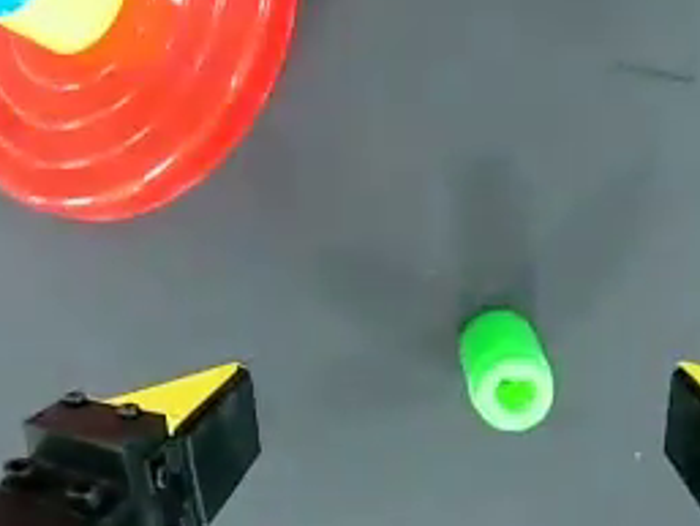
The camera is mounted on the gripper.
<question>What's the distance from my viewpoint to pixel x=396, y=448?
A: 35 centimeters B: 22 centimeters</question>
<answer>B</answer>
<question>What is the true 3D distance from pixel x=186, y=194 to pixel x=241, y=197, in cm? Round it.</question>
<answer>2 centimeters</answer>
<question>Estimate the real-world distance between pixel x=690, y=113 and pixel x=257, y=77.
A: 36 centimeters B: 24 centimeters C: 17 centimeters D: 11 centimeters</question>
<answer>C</answer>
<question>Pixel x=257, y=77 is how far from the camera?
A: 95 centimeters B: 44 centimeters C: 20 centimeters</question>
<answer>C</answer>
